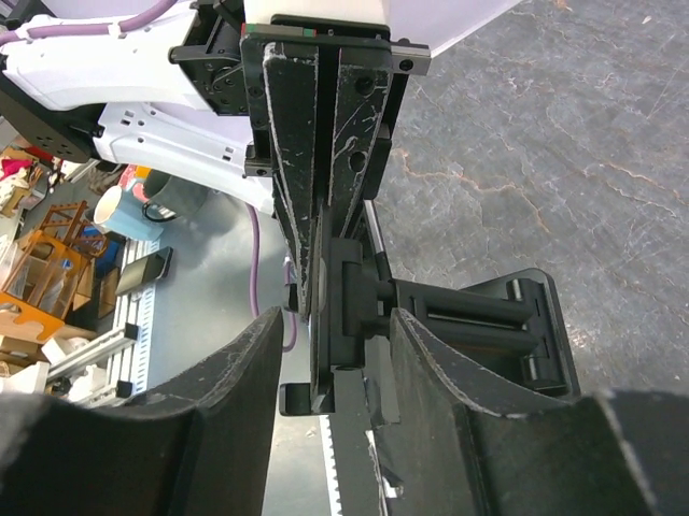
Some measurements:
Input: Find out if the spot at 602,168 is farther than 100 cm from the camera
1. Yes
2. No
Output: 2. No
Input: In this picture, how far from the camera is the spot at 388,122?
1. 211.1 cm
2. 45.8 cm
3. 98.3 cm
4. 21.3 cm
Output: 4. 21.3 cm
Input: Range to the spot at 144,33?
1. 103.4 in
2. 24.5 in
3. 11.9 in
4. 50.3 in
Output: 3. 11.9 in
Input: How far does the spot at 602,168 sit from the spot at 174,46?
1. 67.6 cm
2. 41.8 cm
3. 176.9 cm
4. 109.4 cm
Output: 2. 41.8 cm
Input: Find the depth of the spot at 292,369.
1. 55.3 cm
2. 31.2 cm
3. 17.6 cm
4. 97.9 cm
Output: 1. 55.3 cm
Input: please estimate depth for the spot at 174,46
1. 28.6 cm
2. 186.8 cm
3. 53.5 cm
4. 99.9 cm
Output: 1. 28.6 cm
